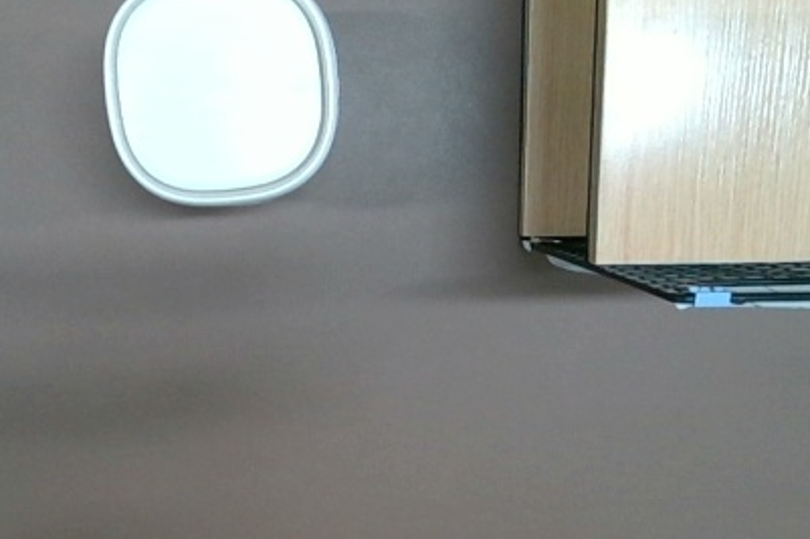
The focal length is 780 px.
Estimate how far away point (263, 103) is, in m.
0.441
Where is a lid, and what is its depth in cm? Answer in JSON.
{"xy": [221, 55], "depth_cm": 43.5}
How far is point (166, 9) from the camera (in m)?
0.430
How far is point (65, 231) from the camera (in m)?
0.591
